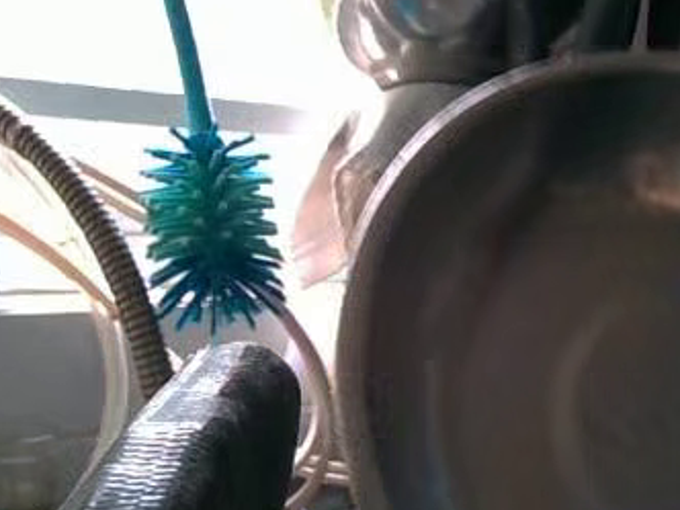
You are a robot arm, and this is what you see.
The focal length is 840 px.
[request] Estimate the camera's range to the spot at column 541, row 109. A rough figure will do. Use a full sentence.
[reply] Seen from the camera, the spot at column 541, row 109 lies at a depth of 19cm.
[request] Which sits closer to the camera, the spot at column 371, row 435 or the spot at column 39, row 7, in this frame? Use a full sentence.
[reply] Out of the spot at column 371, row 435 and the spot at column 39, row 7, closest to the camera is the spot at column 371, row 435.
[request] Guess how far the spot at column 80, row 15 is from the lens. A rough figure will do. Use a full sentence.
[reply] The camera is separated from the spot at column 80, row 15 by 53cm.
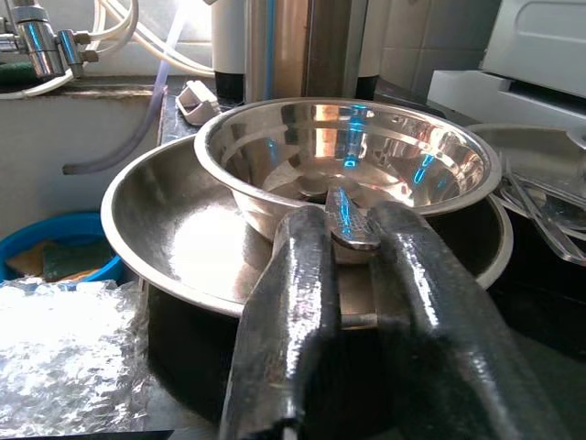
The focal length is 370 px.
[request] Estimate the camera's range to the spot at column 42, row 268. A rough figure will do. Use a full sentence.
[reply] Seen from the camera, the spot at column 42, row 268 lies at a depth of 45cm.
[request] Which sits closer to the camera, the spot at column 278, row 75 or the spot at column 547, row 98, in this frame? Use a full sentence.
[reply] Out of the spot at column 278, row 75 and the spot at column 547, row 98, closest to the camera is the spot at column 278, row 75.
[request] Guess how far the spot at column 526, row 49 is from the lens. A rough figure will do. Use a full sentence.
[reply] The camera is separated from the spot at column 526, row 49 by 38cm.
